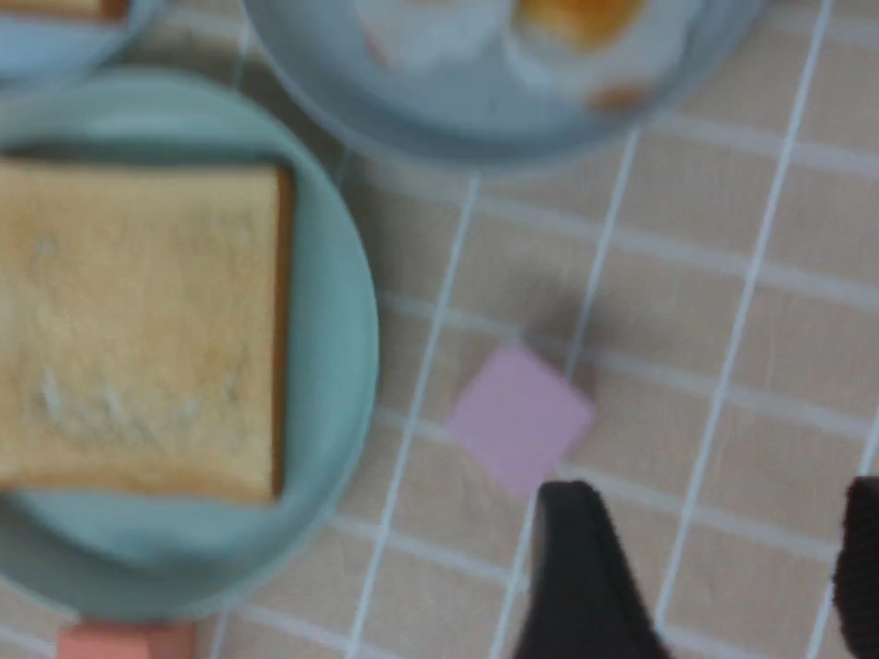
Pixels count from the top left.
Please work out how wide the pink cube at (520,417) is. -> Roughly 3.5 centimeters
